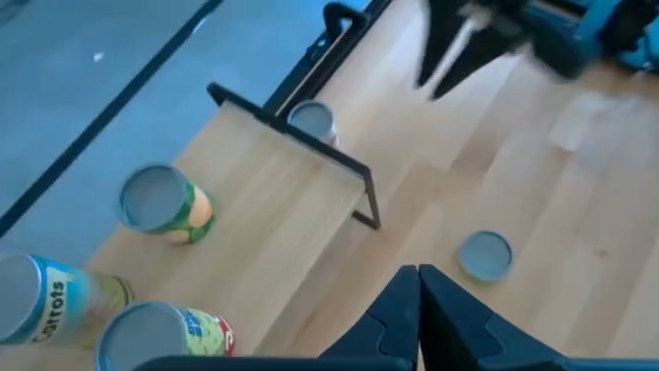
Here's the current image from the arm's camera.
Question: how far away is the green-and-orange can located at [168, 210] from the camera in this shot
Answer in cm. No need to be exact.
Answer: Approx. 33 centimeters

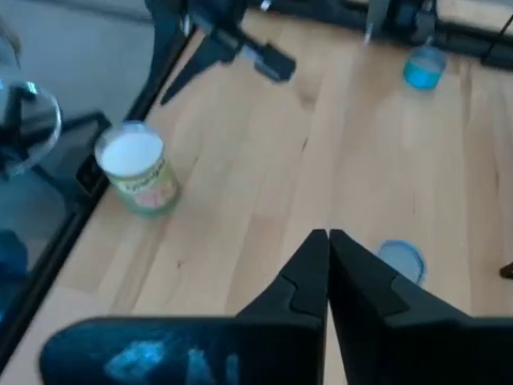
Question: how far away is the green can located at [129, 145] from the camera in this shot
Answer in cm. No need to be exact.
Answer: Approx. 36 centimeters

